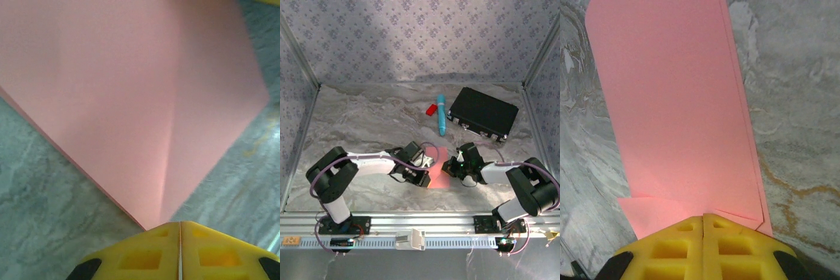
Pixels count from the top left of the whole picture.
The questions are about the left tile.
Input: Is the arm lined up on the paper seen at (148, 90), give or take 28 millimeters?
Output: Nope
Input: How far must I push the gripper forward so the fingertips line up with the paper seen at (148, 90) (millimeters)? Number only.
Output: 21
